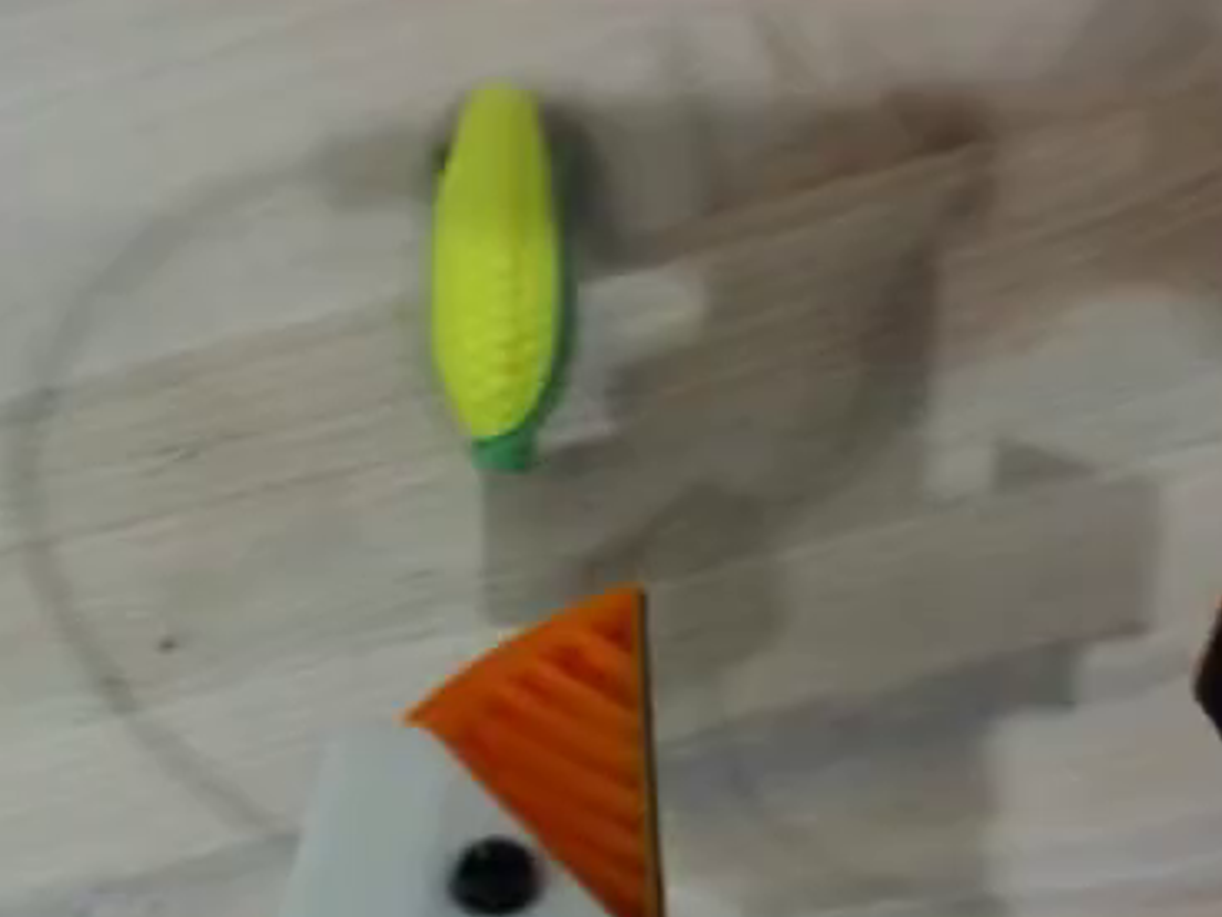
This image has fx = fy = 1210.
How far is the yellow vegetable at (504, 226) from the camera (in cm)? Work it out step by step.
Actual span ≈ 9.2 cm
Endpoints: (504, 84), (504, 470)
Span in the image = 470 - 84 = 386 px
Distance = focal length * actual span / span in the image = 1210 * 9.2 / 386 = 28.8 cm
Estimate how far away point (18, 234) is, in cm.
31.4
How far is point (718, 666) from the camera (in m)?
0.343
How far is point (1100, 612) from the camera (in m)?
0.341
